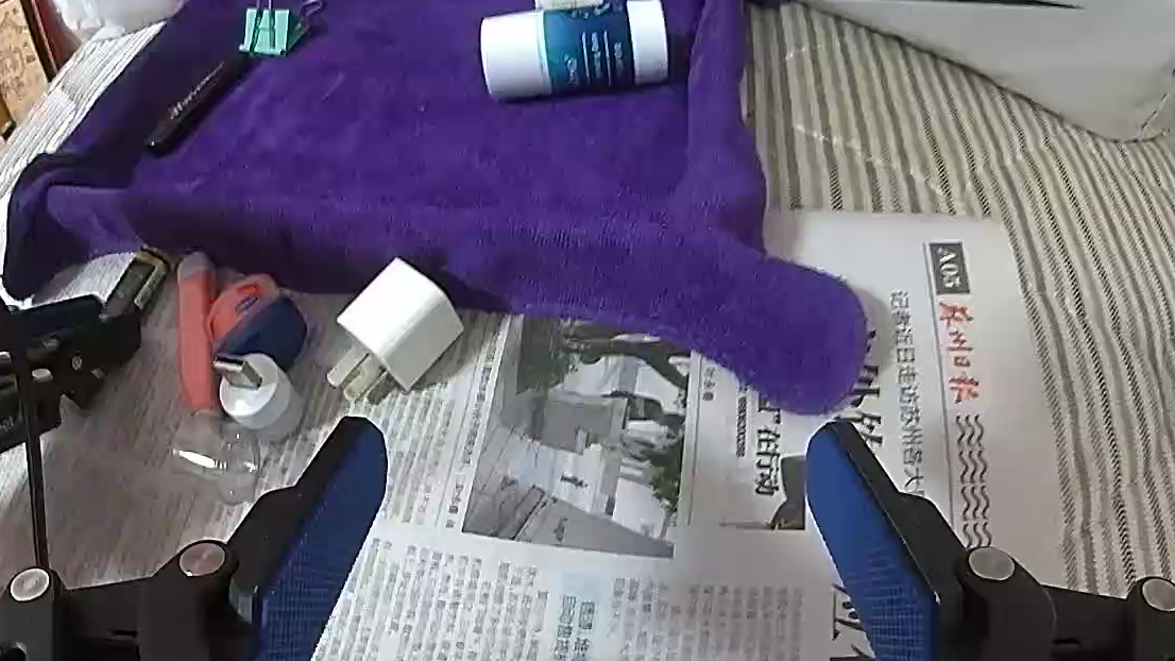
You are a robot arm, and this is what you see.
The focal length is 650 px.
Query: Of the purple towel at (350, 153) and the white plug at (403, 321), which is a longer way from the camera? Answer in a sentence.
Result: Between the purple towel at (350, 153) and the white plug at (403, 321), the object deeper in the scene is the purple towel.
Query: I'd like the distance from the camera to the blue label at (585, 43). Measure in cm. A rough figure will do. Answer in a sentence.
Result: The blue label at (585, 43) has a depth from the camera of 25 centimetres.
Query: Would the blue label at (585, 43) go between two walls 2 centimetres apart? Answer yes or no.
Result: No.
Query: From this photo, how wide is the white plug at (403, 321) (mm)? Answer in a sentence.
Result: A grasp on the white plug at (403, 321) requires a jaw opening of about 32 millimetres.
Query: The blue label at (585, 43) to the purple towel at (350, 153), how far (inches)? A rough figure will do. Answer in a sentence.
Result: The Euclidean distance from the blue label at (585, 43) to the purple towel at (350, 153) measures 4 inches.
